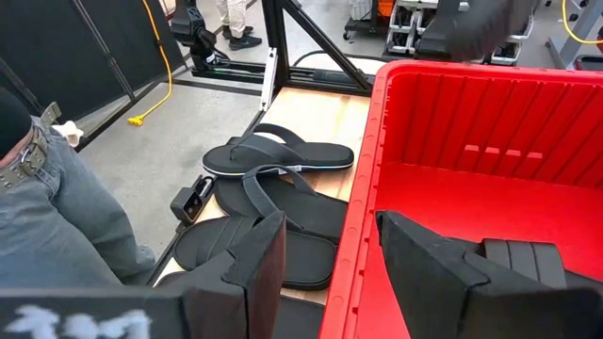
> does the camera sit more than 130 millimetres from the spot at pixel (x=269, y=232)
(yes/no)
no
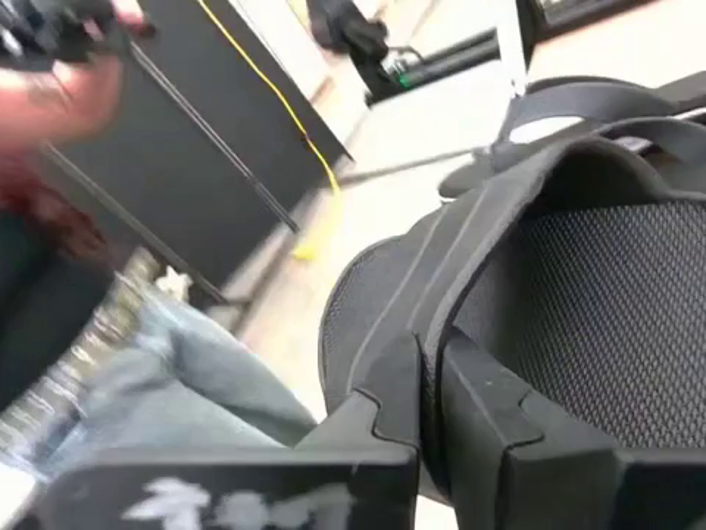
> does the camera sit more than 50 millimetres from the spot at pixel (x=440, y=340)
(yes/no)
yes
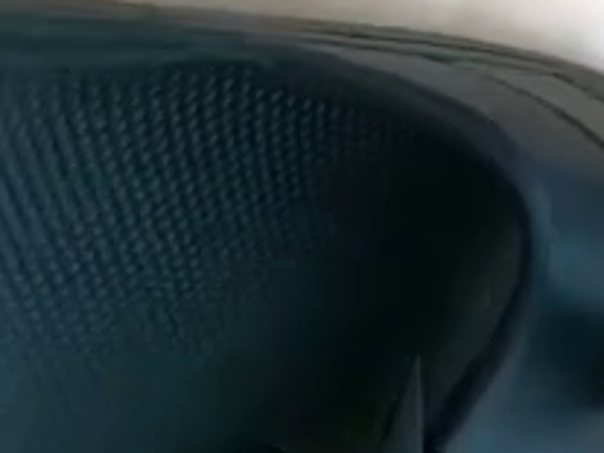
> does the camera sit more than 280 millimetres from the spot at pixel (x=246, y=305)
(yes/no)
no
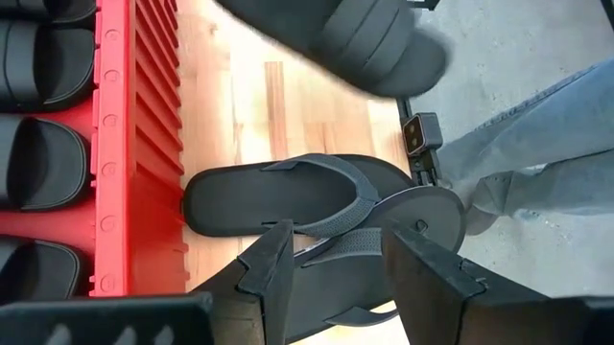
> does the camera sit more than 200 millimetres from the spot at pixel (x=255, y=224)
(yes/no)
yes
